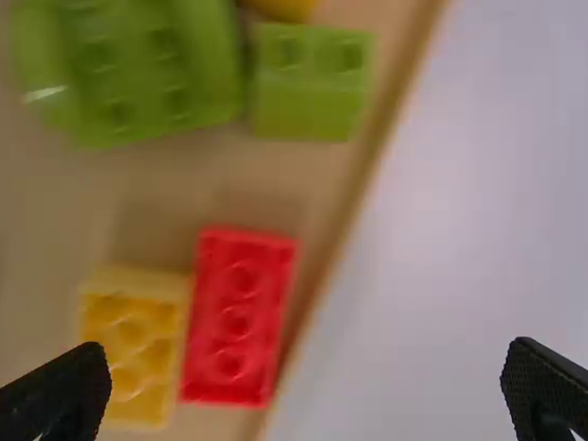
<question>What distance separates the surface at (497, 62) from the camera? I need it in mm.</question>
<answer>149</answer>
<question>Find a yellow block. Give the pixel, then the depth in mm.</question>
<answer>(133, 352), 136 mm</answer>
<question>Locate a red block and estimate the distance from the camera (mm).</question>
<answer>(240, 314), 150 mm</answer>
<question>Tell me how far into the scene the surface at (178, 263) sits, measured from the camera. I need it in mm.</question>
<answer>155</answer>
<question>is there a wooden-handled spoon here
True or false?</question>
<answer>false</answer>
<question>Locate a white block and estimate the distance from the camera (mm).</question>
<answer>not in this picture</answer>
<question>Can you tell if the small green block is more than 50 mm away from the camera? True or false?</question>
<answer>true</answer>
